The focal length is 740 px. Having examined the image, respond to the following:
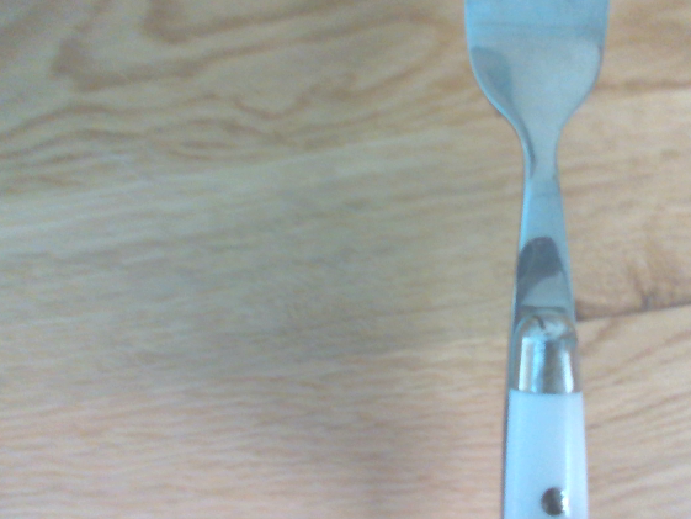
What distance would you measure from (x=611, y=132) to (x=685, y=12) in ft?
0.11

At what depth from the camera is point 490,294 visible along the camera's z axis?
7.20 inches

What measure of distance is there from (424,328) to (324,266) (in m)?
0.03

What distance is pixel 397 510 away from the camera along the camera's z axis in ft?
0.60

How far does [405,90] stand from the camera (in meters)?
0.18

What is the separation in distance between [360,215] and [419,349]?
3.6 cm

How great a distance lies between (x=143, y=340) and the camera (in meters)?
0.19

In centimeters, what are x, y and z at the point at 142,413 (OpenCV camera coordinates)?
(-5.0, 3.8, 18.6)

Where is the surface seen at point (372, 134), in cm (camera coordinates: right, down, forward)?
(0.7, -3.1, 18.4)

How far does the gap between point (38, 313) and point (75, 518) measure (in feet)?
0.17

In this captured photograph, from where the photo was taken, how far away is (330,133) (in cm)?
18.5

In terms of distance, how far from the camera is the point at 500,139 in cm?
18.3

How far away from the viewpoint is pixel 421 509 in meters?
0.18

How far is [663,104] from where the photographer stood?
182mm

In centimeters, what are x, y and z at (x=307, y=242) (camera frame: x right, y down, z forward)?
(-0.9, -0.4, 18.5)

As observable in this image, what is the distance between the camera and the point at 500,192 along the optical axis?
18.3 centimetres

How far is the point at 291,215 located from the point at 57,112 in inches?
2.47

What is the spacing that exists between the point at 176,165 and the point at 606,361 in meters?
0.12
